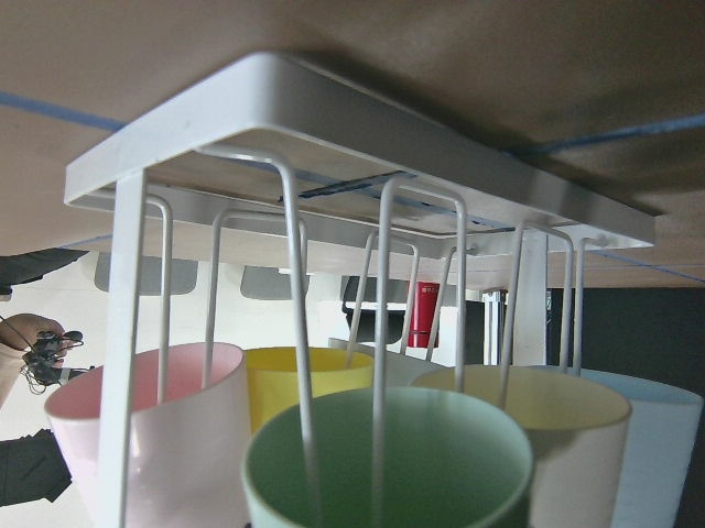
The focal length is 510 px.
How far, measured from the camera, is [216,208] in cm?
22.9

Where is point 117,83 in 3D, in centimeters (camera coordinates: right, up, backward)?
(-5.3, 4.1, -11.4)

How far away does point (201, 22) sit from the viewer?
0.291 feet

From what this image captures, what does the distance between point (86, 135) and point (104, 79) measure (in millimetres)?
45

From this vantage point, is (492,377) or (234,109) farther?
(492,377)

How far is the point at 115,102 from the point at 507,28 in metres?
0.093

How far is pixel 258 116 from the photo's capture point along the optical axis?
95 mm

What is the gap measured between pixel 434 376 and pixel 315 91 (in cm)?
14.2

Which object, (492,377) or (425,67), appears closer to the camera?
(425,67)

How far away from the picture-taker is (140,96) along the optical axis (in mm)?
121

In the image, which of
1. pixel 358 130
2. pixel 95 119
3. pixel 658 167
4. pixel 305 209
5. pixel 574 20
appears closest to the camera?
pixel 574 20

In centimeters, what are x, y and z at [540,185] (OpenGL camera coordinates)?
(6.2, 2.7, -17.0)

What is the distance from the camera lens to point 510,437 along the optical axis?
0.134m

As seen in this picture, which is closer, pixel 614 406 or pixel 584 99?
pixel 584 99

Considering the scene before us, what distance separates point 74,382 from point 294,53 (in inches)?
7.14

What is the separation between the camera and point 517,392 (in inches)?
8.40

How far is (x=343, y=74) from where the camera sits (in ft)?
0.350

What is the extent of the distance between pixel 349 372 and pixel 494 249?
0.132m

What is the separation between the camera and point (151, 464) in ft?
0.571

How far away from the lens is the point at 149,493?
176 mm

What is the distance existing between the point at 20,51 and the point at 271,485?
113 mm

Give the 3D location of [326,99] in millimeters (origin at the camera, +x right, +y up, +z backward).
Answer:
(-5, 34, -104)

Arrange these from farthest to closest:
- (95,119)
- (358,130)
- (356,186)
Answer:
1. (356,186)
2. (95,119)
3. (358,130)
